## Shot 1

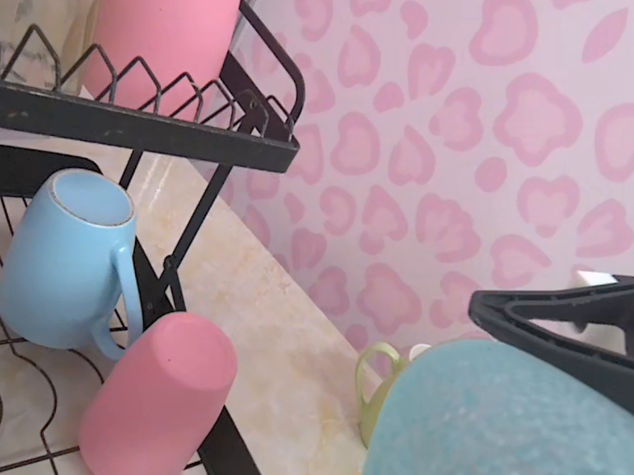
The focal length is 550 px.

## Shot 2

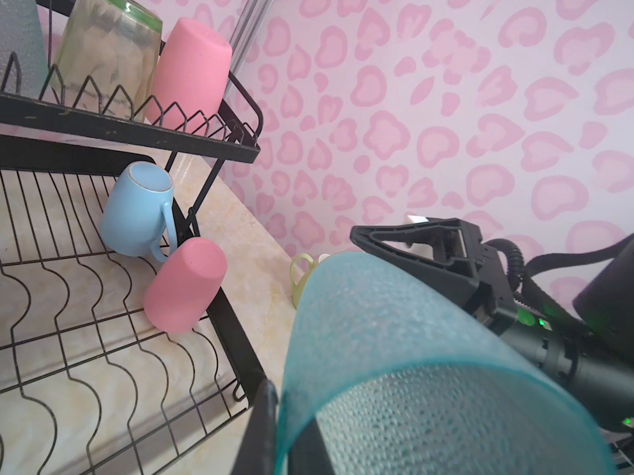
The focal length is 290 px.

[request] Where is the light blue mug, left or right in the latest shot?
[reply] left
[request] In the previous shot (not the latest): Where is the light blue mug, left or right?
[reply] left
